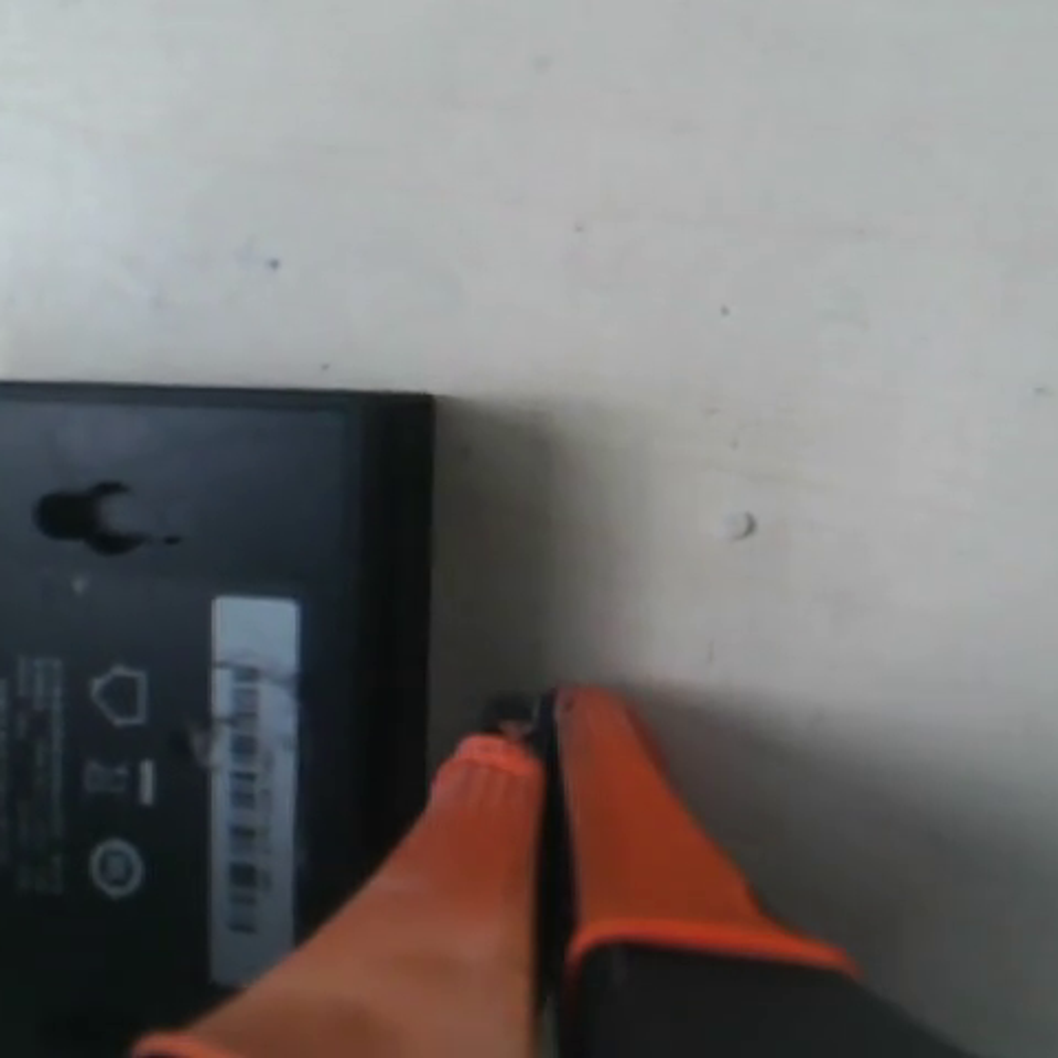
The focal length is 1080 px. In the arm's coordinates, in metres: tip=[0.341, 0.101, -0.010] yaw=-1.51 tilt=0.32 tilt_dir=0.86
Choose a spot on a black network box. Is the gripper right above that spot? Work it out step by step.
Black network box: pixel (164, 585)
Where the gripper would land: (572, 743)
Gap right in the picture ≈ -0.036 m
Gap up in the picture ≈ 0.022 m
Picture right, in the arm's axes = (cos(yaw), sin(yaw)) = (cos(-1.51), sin(-1.51)) = (0.061, -0.998)
Picture up, in the arm's axes = (-sin(yaw), cos(yaw)) = (0.998, 0.061)
Move = gap right × picture right + gap up × picture up = -0.036 × (0.061, -0.998) + 0.022 × (0.998, 0.061) = (0.020, 0.037) m
New position = tip + move = (0.341, 0.101) + (0.020, 0.037) = (0.361, 0.138) m
Distance to move = √(0.020² + 0.037²) = 0.042 m
Lined up (within 0.02 m)? 0.042 ≥ 0.02, so no
